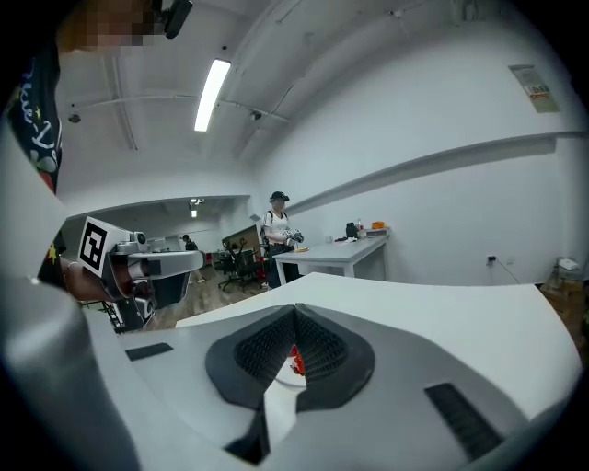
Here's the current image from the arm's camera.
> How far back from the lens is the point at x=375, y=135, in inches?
Roughly 50.2 inches.
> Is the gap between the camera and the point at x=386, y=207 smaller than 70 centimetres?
no
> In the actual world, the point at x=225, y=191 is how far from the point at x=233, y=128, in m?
It comes to 1.396 metres.
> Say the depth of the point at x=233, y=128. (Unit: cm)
The point at x=233, y=128 sits about 230.4 centimetres away.
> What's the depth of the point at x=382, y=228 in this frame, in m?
1.432 metres or so.
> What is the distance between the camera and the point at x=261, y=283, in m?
The camera is 3.104 metres from the point at x=261, y=283.
